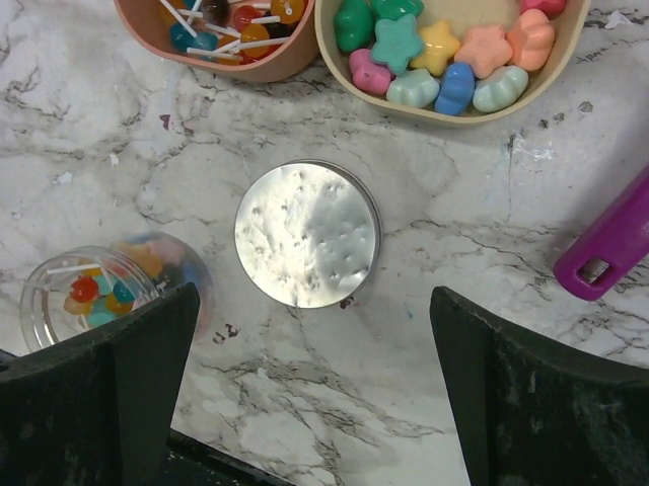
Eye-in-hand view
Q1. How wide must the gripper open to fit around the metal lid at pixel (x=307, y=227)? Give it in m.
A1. roughly 0.083 meters

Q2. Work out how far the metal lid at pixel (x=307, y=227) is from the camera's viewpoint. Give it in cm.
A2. roughly 21.9 centimeters

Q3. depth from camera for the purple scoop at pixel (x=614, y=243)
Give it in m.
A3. roughly 0.169 meters

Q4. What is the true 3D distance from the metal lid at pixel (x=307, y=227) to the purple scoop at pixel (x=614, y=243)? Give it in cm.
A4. roughly 14.3 centimeters

